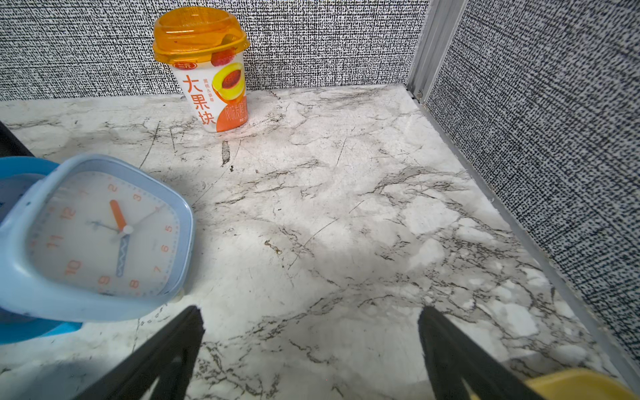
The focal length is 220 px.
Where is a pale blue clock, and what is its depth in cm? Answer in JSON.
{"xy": [100, 235], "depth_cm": 12.8}
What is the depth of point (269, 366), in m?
0.148
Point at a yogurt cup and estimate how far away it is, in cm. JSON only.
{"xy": [207, 69], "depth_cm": 24.0}
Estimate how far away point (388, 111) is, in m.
0.349
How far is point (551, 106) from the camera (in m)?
0.245
